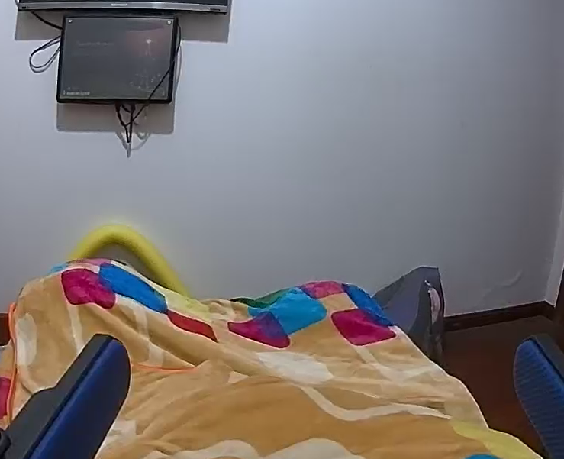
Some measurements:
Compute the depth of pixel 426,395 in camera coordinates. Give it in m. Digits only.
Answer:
0.75
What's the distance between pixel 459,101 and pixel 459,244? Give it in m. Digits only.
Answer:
0.62
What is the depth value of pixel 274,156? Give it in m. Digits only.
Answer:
1.67
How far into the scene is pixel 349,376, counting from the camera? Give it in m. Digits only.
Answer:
0.82
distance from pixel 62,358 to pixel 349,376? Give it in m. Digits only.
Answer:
0.50
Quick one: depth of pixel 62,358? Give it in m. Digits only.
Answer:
0.69
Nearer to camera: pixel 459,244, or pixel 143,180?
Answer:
pixel 143,180
